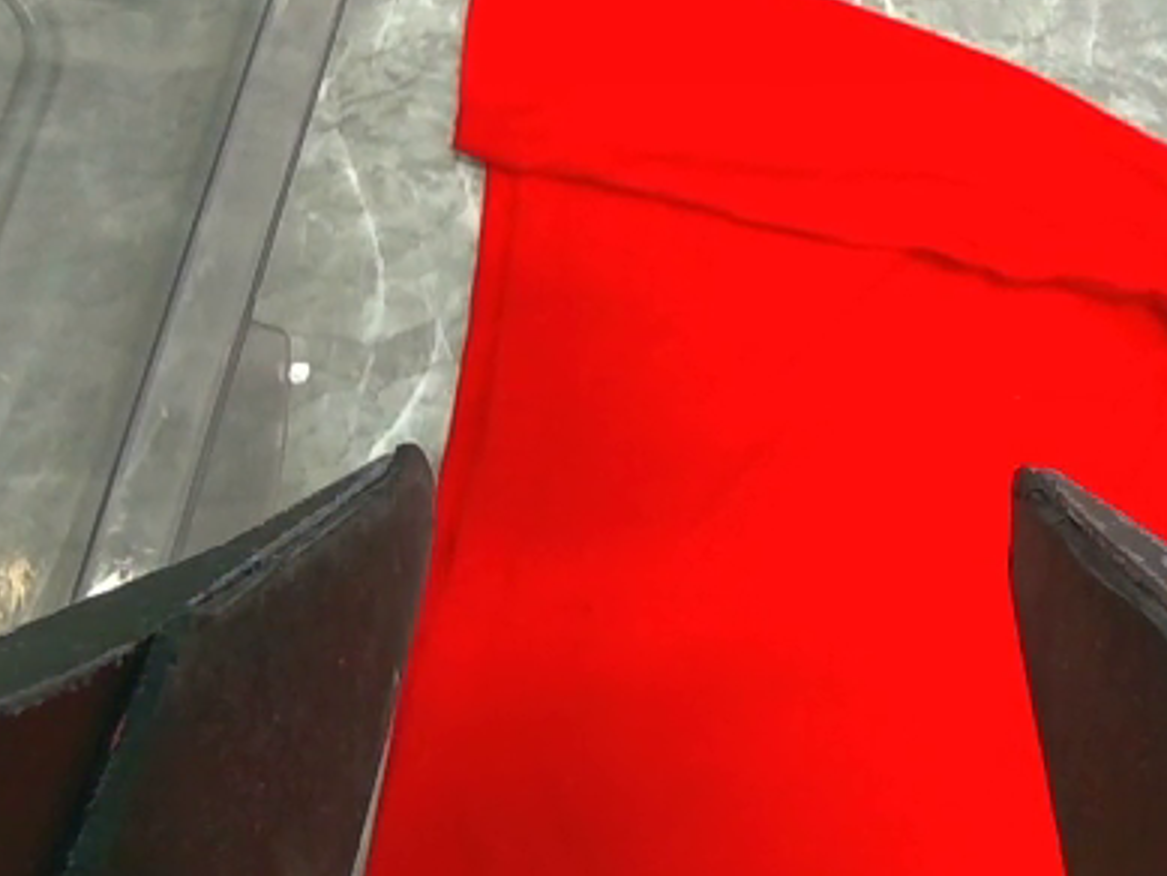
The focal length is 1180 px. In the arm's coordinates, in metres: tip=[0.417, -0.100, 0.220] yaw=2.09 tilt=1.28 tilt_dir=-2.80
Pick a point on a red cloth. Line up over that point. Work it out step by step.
Red cloth: at (823, 268)
Going straight down, the gripper lands at: (363, 638)
Gap right in the picture: about 0.143 m
Gap up in the picture: about 0.139 m
Picture right, in the arm's axes = (cos(yaw), sin(yaw)) = (cos(2.09), sin(2.09)) = (-0.496, 0.868)
Picture up, in the arm's axes = (-sin(yaw), cos(yaw)) = (-0.868, -0.496)
Move = gap right * picture right + gap up * picture up = 0.143 * (-0.496, 0.868) + 0.139 * (-0.868, -0.496) = (-0.192, 0.055) m
Target = tip + move = (0.417, -0.100) + (-0.192, 0.055) = (0.225, -0.045) m
Length of the move = sqrt((-0.192)^2 + 0.055^2) = 0.200 m
Already lined up (within 0.02 m)? 0.200 >= 0.02, so no
